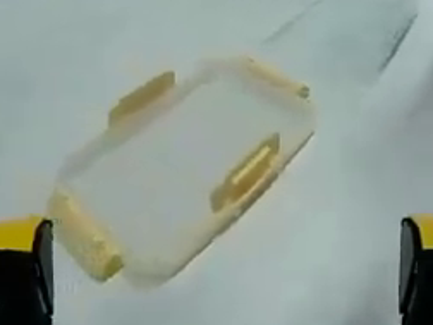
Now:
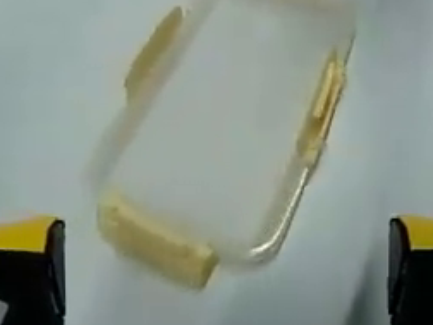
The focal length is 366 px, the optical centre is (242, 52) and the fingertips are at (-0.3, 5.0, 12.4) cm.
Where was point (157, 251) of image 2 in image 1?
[77, 239]
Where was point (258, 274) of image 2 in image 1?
[157, 286]
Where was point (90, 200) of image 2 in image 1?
[50, 188]
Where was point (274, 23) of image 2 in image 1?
[253, 108]
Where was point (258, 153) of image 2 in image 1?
[189, 199]
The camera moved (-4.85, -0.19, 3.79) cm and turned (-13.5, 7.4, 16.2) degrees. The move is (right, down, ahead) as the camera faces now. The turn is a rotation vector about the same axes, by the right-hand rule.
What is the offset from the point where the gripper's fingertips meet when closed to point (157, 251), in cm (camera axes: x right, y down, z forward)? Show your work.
Match in image 1: (77, 239)
Lens distortion: too large to triangulate
Depth ≈ 15.2 cm
Right of the camera ≈ -4.1 cm
Down from the camera ≈ 9.5 cm
From the fingertips = (right, down, depth) − fingertips = (-4.1, 9.5, 15.2) − (-0.3, 5.0, 12.4) = (-3.8, 4.5, 2.8) cm
Would the fingertips close on that exact spot? no
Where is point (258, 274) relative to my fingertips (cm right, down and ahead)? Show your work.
Match in image 1: (157, 286)
Lens distortion: too large to triangulate
Depth ≈ 14.3 cm
Right of the camera ≈ 0.7 cm
Down from the camera ≈ 10.0 cm
From the fingertips = (right, down, depth) − fingertips = (0.7, 10.0, 14.3) − (-0.3, 5.0, 12.4) = (1.0, 5.0, 1.9) cm
Would the fingertips close on that exact spot? no
